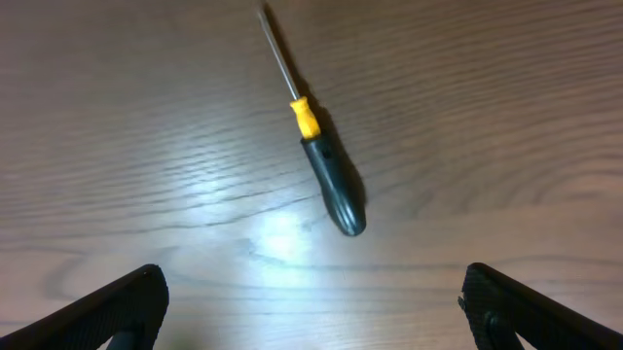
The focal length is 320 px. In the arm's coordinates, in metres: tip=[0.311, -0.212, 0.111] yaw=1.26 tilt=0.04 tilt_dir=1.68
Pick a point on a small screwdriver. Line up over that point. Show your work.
Small screwdriver: pixel (345, 208)
Spot straight below the gripper: (302, 153)
Offset right in the picture ≈ 0.027 m
Offset up in the picture ≈ -0.031 m
Picture right, in the arm's axes = (cos(yaw), sin(yaw)) = (cos(1.26), sin(1.26)) = (0.306, 0.952)
Picture up, in the arm's axes = (-sin(yaw), cos(yaw)) = (-0.952, 0.306)
Move = offset right × picture right + offset up × picture up = 0.027 × (0.306, 0.952) + (-0.031) × (-0.952, 0.306) = (0.038, 0.016) m
Goal = tip + move = (0.311, -0.212) + (0.038, 0.016) = (0.349, -0.196) m
Distance to move = √(0.038² + 0.016²) = 0.041 m
Lined up before moving (within 0.02 m)? 0.041 ≥ 0.02, so no
